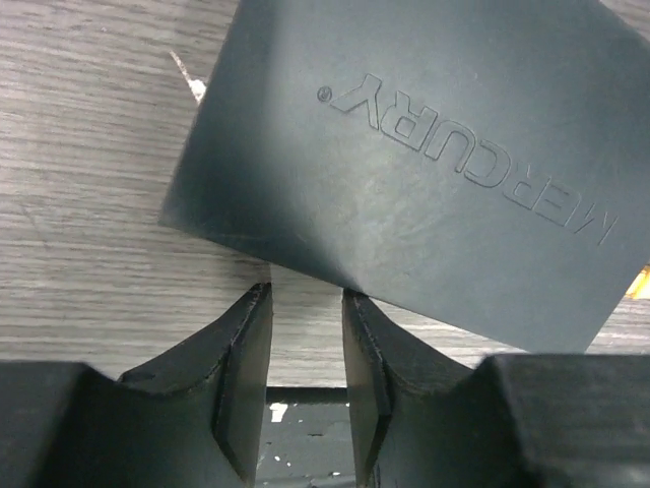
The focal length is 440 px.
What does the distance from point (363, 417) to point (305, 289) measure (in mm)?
65

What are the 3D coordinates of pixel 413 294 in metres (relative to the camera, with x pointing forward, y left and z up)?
(0.135, -0.027, -0.015)

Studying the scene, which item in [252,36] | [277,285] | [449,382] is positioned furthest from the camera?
[277,285]

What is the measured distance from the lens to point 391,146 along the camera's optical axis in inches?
4.57

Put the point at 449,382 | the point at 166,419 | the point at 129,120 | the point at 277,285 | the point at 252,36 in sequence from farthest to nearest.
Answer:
the point at 277,285, the point at 129,120, the point at 252,36, the point at 449,382, the point at 166,419

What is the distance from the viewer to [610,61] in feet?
0.405

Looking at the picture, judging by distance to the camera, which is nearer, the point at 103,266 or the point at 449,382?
the point at 449,382

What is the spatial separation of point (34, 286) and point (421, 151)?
121mm

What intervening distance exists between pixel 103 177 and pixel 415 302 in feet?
0.327

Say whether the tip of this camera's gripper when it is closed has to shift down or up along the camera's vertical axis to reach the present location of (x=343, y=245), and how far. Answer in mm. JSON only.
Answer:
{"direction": "up", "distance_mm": 18}

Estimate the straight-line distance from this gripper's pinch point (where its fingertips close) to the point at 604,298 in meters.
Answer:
0.105

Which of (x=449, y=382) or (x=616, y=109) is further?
(x=616, y=109)

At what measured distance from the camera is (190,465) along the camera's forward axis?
0.199 ft

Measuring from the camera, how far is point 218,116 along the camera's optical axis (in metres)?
0.102

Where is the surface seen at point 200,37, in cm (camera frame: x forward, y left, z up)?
(11.7, 3.4, 5.6)

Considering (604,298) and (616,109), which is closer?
(616,109)

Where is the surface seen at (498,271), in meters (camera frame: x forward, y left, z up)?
(0.140, -0.055, -0.009)

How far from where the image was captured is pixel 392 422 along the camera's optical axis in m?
0.062

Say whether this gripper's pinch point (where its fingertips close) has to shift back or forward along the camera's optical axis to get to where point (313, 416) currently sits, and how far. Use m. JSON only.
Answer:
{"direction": "forward", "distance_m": 0.025}

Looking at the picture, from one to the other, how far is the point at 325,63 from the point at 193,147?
37mm

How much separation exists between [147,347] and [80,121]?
0.245 feet

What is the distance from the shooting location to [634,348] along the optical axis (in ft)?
0.680

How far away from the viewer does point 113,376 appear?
0.147 m

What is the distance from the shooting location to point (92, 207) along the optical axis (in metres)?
0.126

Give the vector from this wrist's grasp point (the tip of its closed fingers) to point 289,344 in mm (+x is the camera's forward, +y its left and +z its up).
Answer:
(11, 6, -18)

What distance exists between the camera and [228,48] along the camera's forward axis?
0.324 feet

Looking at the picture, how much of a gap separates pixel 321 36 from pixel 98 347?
11.8cm
